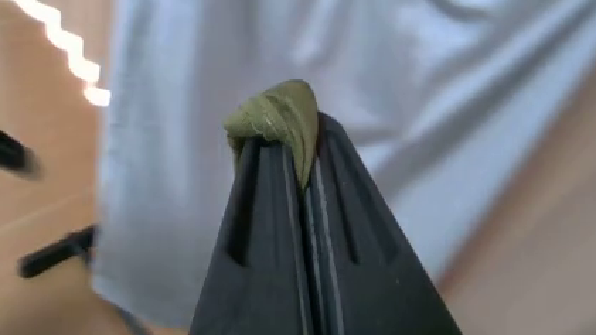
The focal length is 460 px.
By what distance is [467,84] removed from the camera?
45.6cm

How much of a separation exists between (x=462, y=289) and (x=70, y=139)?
3.357 feet

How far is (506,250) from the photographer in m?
0.723

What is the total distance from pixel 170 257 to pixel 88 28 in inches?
35.92

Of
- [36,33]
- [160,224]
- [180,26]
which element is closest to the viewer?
[180,26]

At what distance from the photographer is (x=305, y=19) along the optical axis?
387mm

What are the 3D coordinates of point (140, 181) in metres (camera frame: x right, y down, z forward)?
(-0.176, 0.016, 0.508)

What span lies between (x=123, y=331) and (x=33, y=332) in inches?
6.74

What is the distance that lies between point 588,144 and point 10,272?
3.442 feet

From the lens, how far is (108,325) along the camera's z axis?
0.932m

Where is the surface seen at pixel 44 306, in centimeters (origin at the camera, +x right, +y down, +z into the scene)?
(-51.6, 28.4, 91.6)

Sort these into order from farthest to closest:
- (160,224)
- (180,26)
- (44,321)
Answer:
(44,321), (160,224), (180,26)

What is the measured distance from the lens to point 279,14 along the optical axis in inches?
15.10

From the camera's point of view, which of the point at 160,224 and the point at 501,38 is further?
the point at 160,224

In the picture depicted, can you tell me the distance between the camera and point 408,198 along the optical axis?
601 mm

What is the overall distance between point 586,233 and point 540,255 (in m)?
0.074

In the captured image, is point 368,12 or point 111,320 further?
point 111,320

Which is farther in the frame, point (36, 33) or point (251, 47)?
point (36, 33)

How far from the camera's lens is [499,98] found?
49.4 centimetres

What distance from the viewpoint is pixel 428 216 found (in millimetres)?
611

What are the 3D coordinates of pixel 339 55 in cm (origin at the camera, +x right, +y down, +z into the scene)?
(3.7, -10.1, 41.8)

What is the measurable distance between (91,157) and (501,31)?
107.1 cm

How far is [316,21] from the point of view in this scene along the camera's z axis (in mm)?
390
